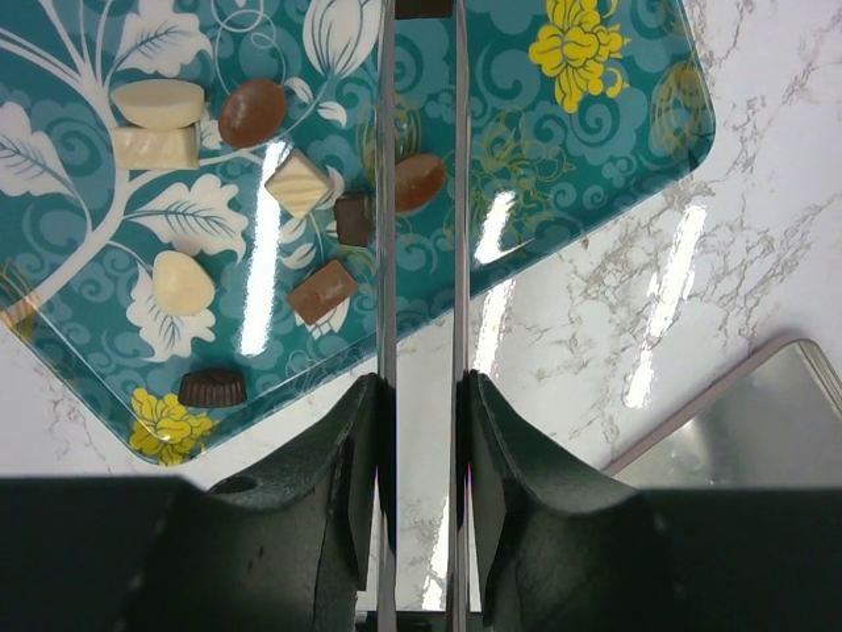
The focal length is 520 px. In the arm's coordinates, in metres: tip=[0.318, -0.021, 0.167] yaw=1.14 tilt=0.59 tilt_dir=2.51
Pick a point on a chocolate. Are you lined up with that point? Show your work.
Chocolate: at (332, 283)
Going straight down, the gripper lands at: (392, 271)
Offset right in the picture ≈ -0.033 m
Offset up in the picture ≈ -0.003 m
Picture right, in the arm's axes = (cos(yaw), sin(yaw)) = (cos(1.14), sin(1.14)) = (0.418, 0.909)
Picture up, in the arm's axes = (-sin(yaw), cos(yaw)) = (-0.909, 0.418)
Move = offset right × picture right + offset up × picture up = -0.033 × (0.418, 0.909) + (-0.003) × (-0.909, 0.418) = (-0.011, -0.031) m
New position = tip + move = (0.318, -0.021) + (-0.011, -0.031) = (0.307, -0.052) m
Distance to move = √((-0.011)² + (-0.031)²) = 0.033 m
Lined up (within 0.02 m)? 0.033 ≥ 0.02, so no
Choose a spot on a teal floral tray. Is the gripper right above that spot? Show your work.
Teal floral tray: at (592, 104)
Going straight down, the gripper lands at: (392, 271)
Offset right in the picture ≈ 0.110 m
Offset up in the picture ≈ 0.088 m
Picture right, in the arm's axes = (cos(yaw), sin(yaw)) = (cos(1.14), sin(1.14)) = (0.418, 0.909)
Picture up, in the arm's axes = (-sin(yaw), cos(yaw)) = (-0.909, 0.418)
Move = offset right × picture right + offset up × picture up = 0.110 × (0.418, 0.909) + 0.088 × (-0.909, 0.418) = (-0.034, 0.137) m
New position = tip + move = (0.318, -0.021) + (-0.034, 0.137) = (0.284, 0.116) m
Distance to move = √((-0.034)² + 0.137²) = 0.141 m
Lined up (within 0.02 m)? 0.141 ≥ 0.02, so no
